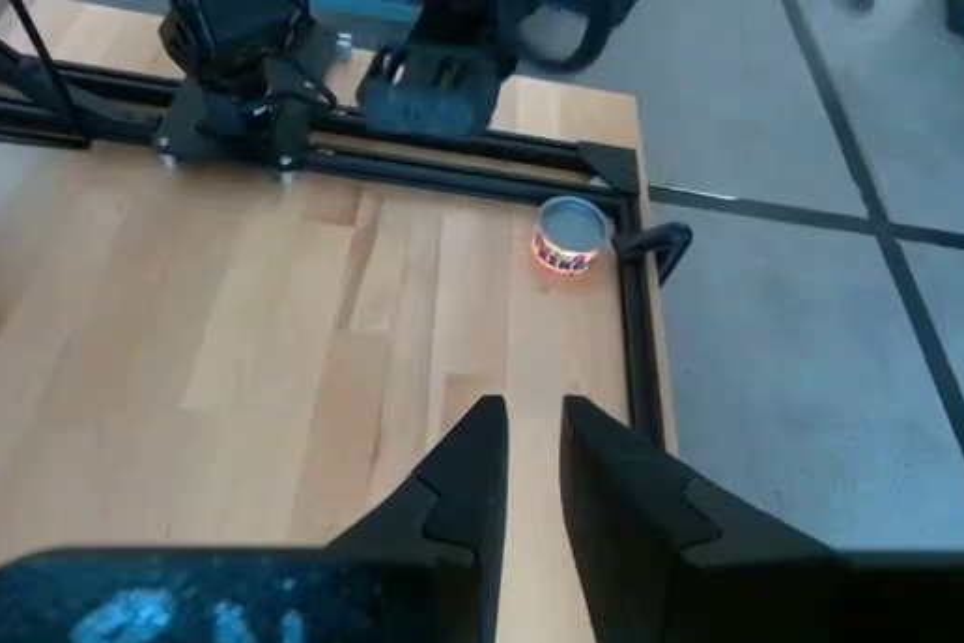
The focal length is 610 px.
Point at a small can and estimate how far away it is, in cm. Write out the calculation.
Pixel: (572, 223)
Edge pixels: (562, 274), (578, 199)
Span in pixels = sqrt((578 - 562)^2 + (274 - 199)^2) = 77 px
True span ≈ 7.2 cm
Distance = focal length * true span / span in pixels = 610 * 7.2 / 77 = 57.0 cm
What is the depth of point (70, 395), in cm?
42.5
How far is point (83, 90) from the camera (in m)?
0.534
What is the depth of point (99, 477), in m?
0.399
